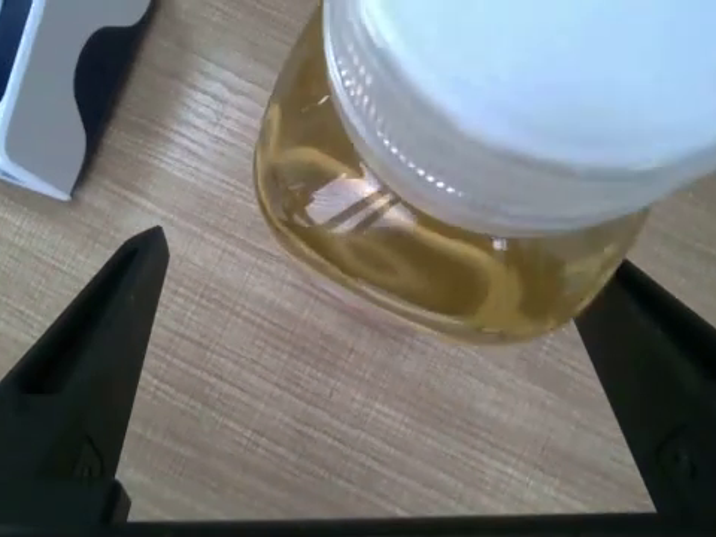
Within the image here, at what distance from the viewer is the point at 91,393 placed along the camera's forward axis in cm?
7.7

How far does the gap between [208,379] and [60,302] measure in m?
0.07

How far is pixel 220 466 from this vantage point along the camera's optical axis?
0.663 feet

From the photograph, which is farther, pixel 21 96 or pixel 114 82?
pixel 114 82

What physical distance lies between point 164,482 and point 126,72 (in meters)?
0.18

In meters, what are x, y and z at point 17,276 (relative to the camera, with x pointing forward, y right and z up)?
(0.205, -0.152, -0.004)

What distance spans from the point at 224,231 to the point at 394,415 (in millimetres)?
107

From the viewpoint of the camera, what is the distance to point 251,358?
20.6 centimetres

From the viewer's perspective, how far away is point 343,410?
0.674 feet

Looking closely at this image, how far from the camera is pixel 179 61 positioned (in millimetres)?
213

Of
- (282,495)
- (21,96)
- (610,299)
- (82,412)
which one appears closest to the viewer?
(82,412)

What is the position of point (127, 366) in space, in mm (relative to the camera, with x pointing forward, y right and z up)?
(93, -45, -19)

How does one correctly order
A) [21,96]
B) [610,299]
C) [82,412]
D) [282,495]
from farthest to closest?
[282,495] > [21,96] > [610,299] > [82,412]

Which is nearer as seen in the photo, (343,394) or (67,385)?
(67,385)

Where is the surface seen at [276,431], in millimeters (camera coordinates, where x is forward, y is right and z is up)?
(204, -34, -69)

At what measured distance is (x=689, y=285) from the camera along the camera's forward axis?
0.715 feet

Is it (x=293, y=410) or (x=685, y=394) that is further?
(x=293, y=410)

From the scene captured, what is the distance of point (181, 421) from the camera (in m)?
0.20

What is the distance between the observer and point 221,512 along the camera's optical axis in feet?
0.65

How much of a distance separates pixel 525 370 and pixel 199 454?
14.2 cm

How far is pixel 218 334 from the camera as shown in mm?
206

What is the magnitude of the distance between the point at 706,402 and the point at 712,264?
0.574ft

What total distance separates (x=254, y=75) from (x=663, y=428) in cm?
19.7
